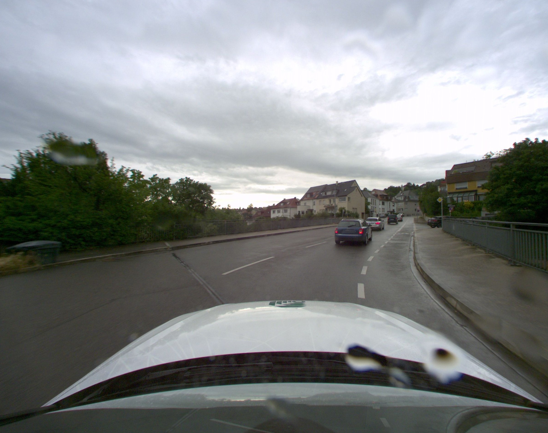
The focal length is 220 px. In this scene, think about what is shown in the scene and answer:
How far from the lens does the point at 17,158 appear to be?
10271 mm

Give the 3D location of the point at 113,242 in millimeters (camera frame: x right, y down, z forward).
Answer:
(-8211, 1333, 11783)

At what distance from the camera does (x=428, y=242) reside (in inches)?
447

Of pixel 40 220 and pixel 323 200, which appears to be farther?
pixel 323 200

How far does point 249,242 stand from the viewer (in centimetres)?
1412

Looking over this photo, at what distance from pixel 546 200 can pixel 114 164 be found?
102ft

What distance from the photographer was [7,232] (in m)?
8.67

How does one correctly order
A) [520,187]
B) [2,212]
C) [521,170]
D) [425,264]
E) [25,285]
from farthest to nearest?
[521,170] → [520,187] → [2,212] → [425,264] → [25,285]

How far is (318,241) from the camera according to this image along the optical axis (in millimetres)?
13305

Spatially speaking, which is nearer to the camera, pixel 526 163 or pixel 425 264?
pixel 425 264

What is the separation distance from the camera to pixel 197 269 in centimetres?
656

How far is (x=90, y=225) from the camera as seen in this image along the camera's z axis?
11100mm

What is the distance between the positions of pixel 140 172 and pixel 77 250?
42.2 feet

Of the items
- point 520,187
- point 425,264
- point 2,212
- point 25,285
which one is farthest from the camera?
point 520,187

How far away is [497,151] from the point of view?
47.0 metres

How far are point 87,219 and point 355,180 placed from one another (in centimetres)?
6575

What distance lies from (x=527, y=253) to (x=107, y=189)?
51.8ft

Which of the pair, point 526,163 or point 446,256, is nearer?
point 446,256

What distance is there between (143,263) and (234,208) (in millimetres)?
13235

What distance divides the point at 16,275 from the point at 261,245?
852 cm

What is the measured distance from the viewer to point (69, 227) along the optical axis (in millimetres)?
10114

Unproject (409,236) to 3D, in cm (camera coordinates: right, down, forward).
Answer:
(1021, 150, 1626)

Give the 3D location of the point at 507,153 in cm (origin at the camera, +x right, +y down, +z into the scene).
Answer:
(2245, -602, 2031)
